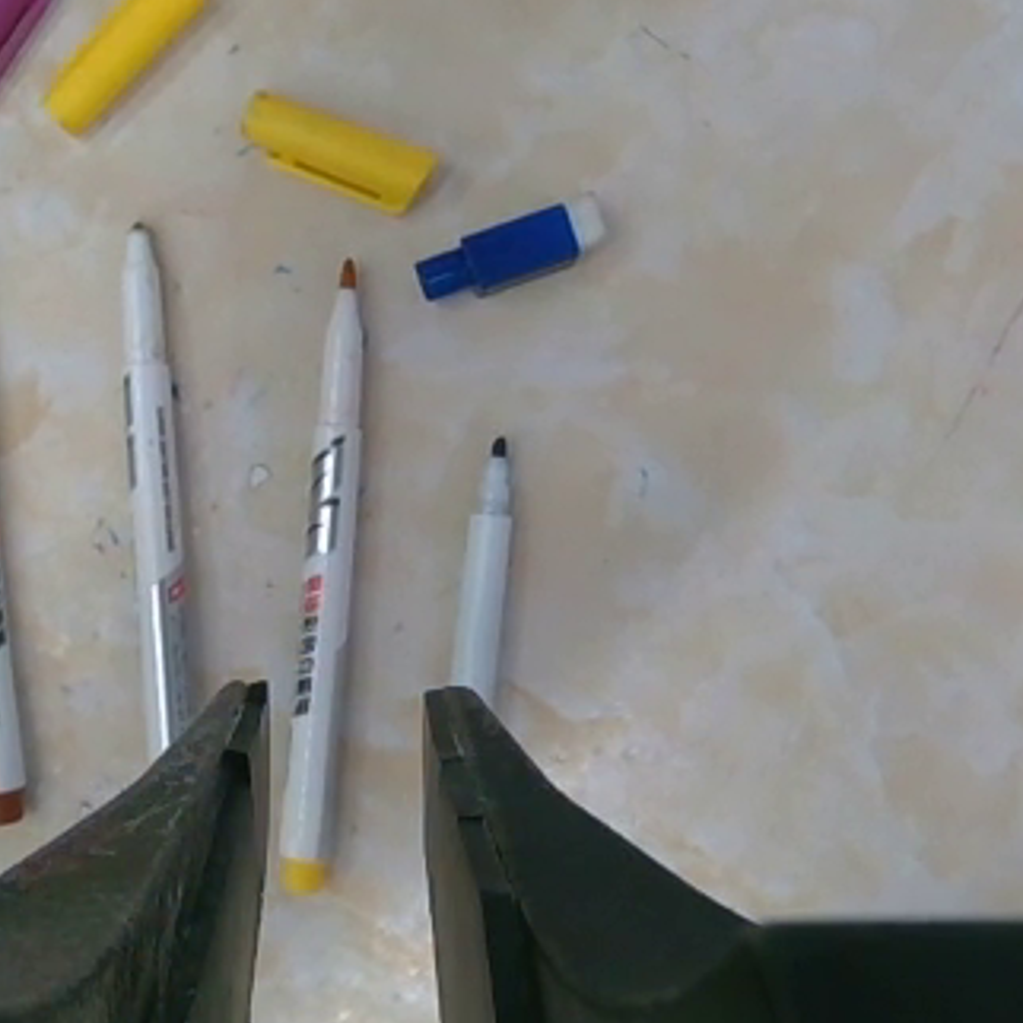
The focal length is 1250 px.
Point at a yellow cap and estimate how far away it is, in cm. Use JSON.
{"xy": [376, 169], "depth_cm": 26.1}
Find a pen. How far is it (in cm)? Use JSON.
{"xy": [335, 446], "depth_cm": 26.4}
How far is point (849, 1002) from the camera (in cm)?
3.5
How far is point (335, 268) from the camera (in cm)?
27.2
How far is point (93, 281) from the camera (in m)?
0.273
